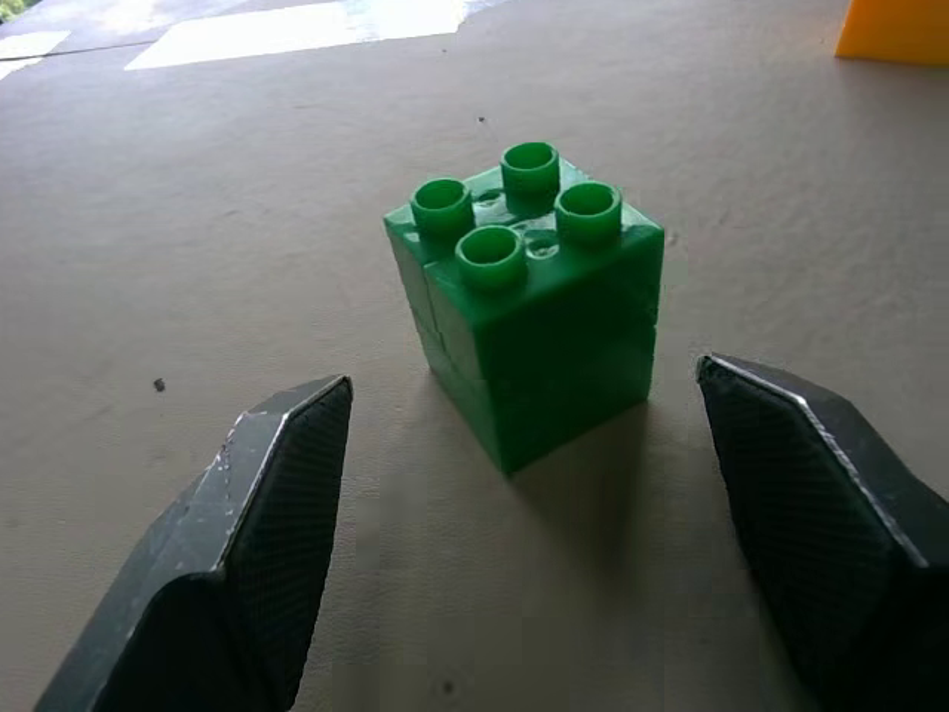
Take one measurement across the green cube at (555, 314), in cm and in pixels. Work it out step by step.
Actual size ≈ 4.8 cm
Opposite edges: (478, 174), (612, 416)
Size in the image = √((612 − 478)² + (416 − 174)²) = 277 px
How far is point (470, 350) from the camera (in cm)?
8.3
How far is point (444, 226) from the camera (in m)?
0.09
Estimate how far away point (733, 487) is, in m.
0.09
